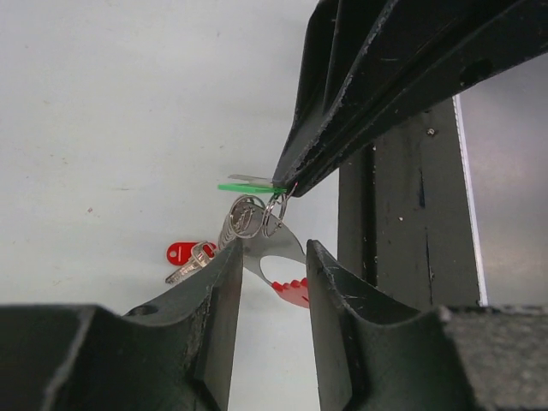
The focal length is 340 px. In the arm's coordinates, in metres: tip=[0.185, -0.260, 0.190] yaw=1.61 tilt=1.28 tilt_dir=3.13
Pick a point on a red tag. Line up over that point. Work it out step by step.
Red tag: pixel (177, 254)
Where the gripper would land: (244, 299)
Error right in the image ≈ -0.064 m
Error up in the image ≈ 0.040 m
Image right, in the arm's axes = (cos(yaw), sin(yaw)) = (cos(1.61), sin(1.61)) = (-0.039, 0.999)
Image up, in the arm's axes = (-sin(yaw), cos(yaw)) = (-0.999, -0.039)
Move = error right × image right + error up × image up = -0.064 × (-0.039, 0.999) + 0.040 × (-0.999, -0.039) = (-0.037, -0.065) m
Target = tip + move = (0.185, -0.260) + (-0.037, -0.065) = (0.148, -0.325) m
Distance to move = √((-0.037)² + (-0.065)²) = 0.075 m
Lined up before the move (within 0.02 m)? 0.075 ≥ 0.02, so no
